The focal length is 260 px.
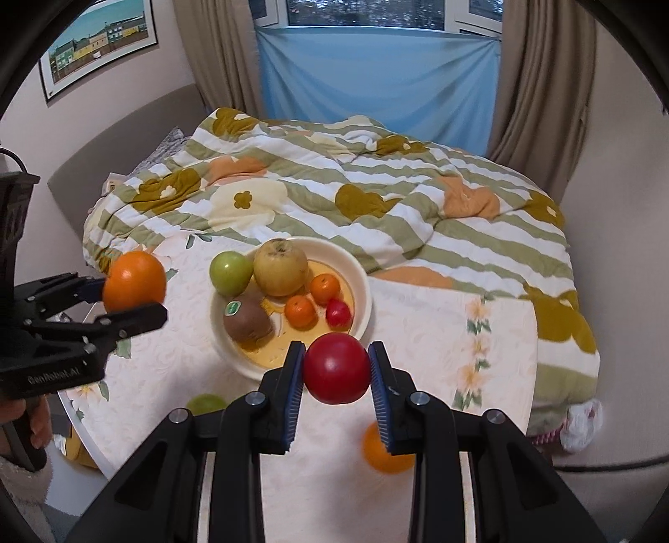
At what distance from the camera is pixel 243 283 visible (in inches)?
11.57

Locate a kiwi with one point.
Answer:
(247, 320)

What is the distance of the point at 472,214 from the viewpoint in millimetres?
697

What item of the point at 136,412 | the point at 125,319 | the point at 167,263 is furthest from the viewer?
the point at 167,263

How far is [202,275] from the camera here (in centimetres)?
37.2

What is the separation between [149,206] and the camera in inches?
31.95

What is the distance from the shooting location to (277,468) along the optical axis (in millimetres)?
213

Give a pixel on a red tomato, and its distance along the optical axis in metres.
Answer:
(337, 368), 0.104 metres

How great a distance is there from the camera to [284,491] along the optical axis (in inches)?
7.74

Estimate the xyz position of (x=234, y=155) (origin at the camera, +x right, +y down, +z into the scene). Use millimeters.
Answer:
(-391, -502, 847)

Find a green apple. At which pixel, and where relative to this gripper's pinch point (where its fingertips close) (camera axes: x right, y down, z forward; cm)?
[231, 274], offset (-12.2, -4.9, 15.4)

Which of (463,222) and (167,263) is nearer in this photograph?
(167,263)

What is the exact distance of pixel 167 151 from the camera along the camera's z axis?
3.366ft

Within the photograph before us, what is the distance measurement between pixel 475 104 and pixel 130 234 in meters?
1.704

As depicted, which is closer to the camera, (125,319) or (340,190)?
(125,319)

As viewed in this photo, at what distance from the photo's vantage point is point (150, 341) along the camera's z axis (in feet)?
1.002

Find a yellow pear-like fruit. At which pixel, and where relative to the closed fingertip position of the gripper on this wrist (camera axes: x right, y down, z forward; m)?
(280, 270), offset (-0.065, -0.054, 0.164)

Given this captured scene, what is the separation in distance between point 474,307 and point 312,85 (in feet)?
4.914

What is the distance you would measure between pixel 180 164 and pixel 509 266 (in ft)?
4.295

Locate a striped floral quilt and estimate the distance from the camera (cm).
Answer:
[376, 184], 80.6 cm

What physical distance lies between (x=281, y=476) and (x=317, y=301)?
0.208 m

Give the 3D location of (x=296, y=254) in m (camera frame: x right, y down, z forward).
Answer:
(-0.047, -0.037, 0.303)

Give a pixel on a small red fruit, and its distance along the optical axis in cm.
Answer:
(338, 313), 28.7 cm
